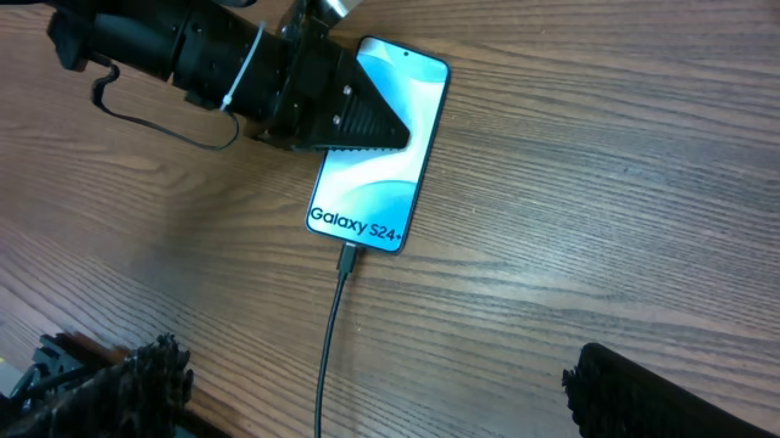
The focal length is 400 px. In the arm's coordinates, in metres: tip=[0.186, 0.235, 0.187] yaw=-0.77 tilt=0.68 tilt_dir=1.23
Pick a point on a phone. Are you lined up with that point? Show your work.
Phone: pixel (369, 180)
Where the gripper would land if it went straight down: (479, 315)
Gap right in the image ≈ -0.078 m
Gap up in the image ≈ 0.102 m
Image right, in the arm's axes = (cos(yaw), sin(yaw)) = (cos(-0.77), sin(-0.77)) = (0.718, -0.696)
Image up, in the arm's axes = (-sin(yaw), cos(yaw)) = (0.696, 0.718)
Move = gap right * image right + gap up * image up = -0.078 * (0.718, -0.696) + 0.102 * (0.696, 0.718) = (0.015, 0.128) m
Target = tip + move = (0.186, 0.235) + (0.015, 0.128) = (0.201, 0.363) m
Length of the move = sqrt(0.015^2 + 0.128^2) = 0.129 m
Lined up (within 0.02 m)? 0.129 >= 0.02, so no
